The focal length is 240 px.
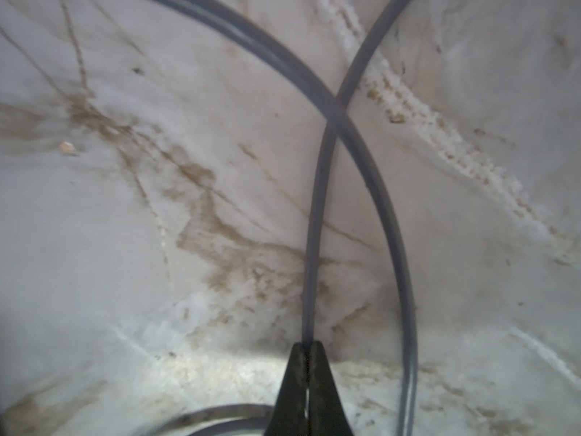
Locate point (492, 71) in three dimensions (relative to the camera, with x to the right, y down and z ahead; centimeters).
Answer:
(7.0, -4.7, 7.9)

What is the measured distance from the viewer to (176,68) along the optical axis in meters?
0.09

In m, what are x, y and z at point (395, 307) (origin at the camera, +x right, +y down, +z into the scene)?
(0.042, 0.033, 0.093)

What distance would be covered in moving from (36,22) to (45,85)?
1.9cm

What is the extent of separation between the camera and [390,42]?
0.08m

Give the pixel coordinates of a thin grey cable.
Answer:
(313, 226)

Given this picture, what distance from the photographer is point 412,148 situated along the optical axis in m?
0.09

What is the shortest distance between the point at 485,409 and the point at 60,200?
0.18 meters

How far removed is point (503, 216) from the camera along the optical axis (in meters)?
0.09

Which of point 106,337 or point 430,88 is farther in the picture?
point 106,337

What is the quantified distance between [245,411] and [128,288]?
0.220 feet

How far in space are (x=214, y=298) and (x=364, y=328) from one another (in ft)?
0.20

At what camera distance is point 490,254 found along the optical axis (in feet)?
0.28

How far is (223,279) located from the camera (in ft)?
0.32

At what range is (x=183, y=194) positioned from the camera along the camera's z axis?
95 mm

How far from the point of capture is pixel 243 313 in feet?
0.32
